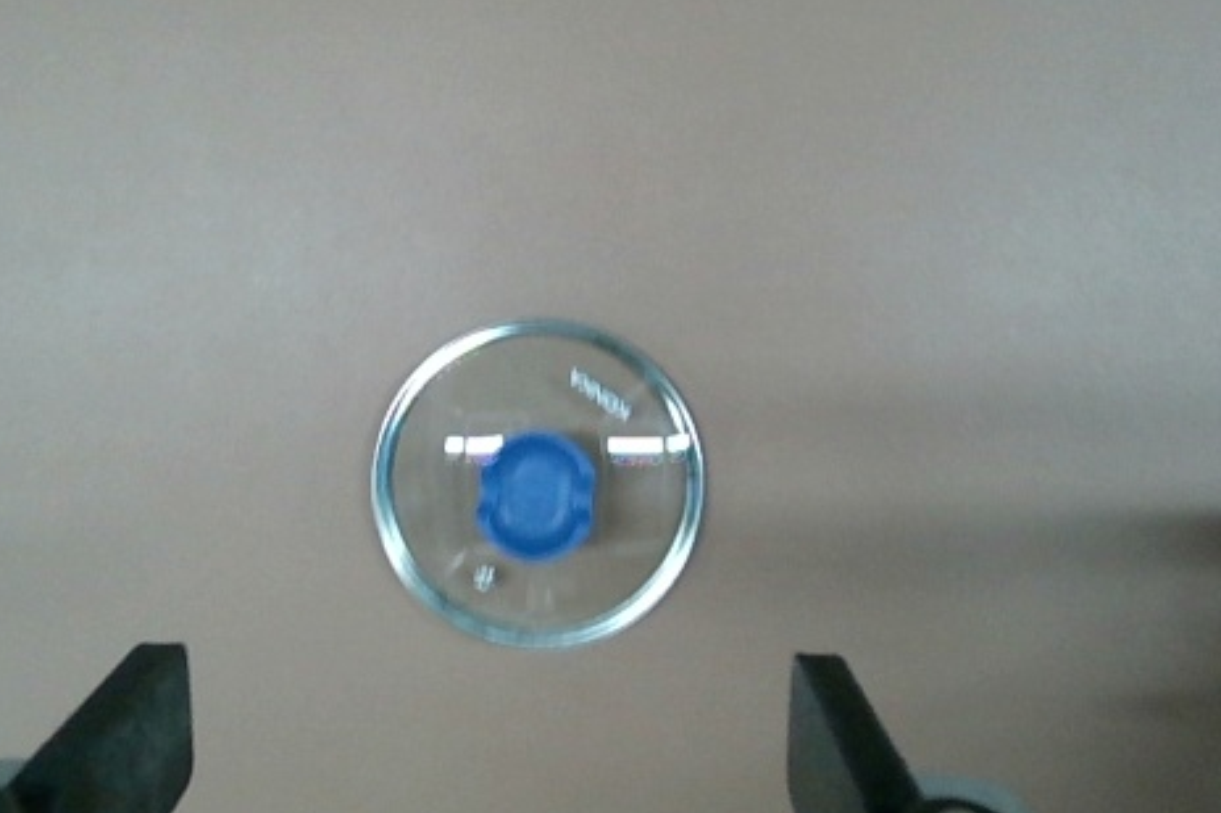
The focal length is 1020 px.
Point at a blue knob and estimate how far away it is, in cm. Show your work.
Position in the image: (538, 480)
Edges: (535, 432), (535, 561)
Apparent span = 561 - 432 = 129 px
Physical span ~ 6.0 cm
Distance from the camera = focal length * physical span / apparent span = 1020 * 6.0 / 129 = 47.4 cm
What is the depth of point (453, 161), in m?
0.540
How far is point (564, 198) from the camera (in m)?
0.539
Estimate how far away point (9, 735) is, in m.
0.544
